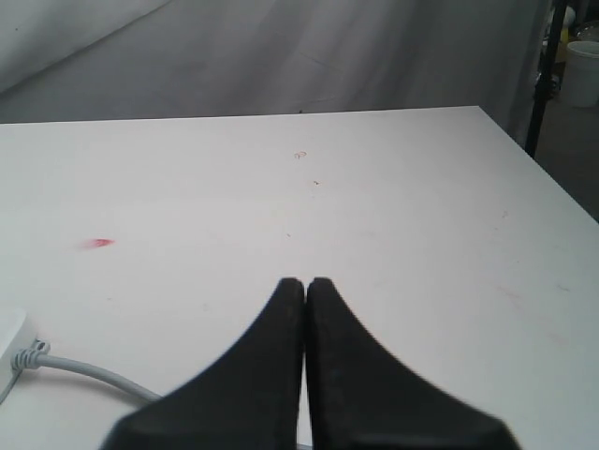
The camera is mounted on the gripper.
### How far do I need to slide sideways to line up with the power strip at pixel (17, 332), in cm? Roughly is fine.
Left: 18 cm

### How far does the hand have to reach forward to get level with the power strip at pixel (17, 332), in cm? Roughly is fine.
~15 cm

